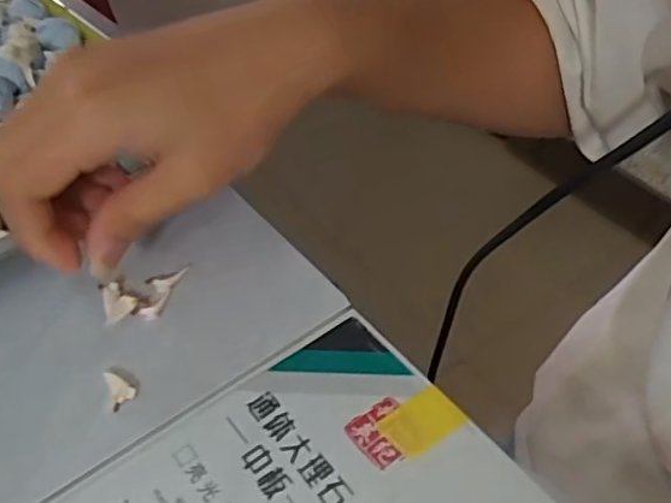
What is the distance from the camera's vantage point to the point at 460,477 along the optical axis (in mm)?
230

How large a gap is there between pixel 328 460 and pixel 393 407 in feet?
0.101

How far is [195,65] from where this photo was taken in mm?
226

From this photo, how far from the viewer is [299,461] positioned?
0.238 meters

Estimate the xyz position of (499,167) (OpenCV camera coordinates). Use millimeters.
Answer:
(102, -52, 425)

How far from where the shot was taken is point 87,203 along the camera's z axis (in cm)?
27.0

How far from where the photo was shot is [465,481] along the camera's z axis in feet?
0.749

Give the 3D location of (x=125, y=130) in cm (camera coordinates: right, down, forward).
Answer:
(-6.7, -3.9, 22.2)

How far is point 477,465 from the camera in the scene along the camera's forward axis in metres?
0.232

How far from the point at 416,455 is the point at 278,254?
110mm

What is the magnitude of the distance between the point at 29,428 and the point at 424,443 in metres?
0.142

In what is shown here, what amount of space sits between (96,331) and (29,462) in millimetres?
55

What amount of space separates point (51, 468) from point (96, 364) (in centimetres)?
4.2

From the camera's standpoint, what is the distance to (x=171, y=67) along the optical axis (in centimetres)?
22.4

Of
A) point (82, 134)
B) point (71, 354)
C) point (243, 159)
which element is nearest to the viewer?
point (82, 134)

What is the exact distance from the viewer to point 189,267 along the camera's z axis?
29.6cm

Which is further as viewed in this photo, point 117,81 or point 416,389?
point 416,389

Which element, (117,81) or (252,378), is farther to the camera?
(252,378)

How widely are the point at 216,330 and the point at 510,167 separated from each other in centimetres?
23.2

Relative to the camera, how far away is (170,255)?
0.980 ft

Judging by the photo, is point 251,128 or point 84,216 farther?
point 84,216

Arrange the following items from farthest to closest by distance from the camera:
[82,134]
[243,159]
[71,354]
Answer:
[71,354], [243,159], [82,134]

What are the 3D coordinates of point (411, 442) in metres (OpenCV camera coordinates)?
(0.027, 0.067, 0.239)
